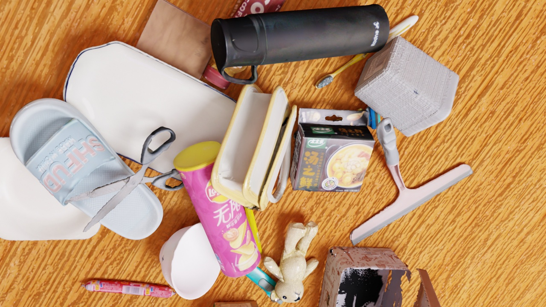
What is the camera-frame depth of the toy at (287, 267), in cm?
66.3
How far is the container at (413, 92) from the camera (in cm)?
58.1
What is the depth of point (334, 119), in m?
0.62
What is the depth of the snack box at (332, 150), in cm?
61.5
